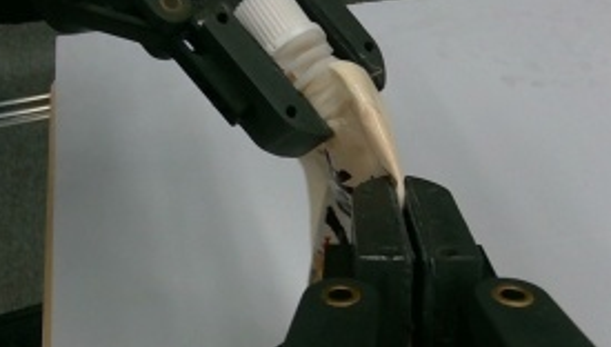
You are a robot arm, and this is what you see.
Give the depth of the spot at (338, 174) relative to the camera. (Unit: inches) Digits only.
4.8
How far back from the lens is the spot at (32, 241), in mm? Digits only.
1002
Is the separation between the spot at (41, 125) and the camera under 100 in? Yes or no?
Yes
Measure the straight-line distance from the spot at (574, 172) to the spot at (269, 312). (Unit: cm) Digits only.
21.4
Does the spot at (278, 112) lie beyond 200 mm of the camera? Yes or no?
No
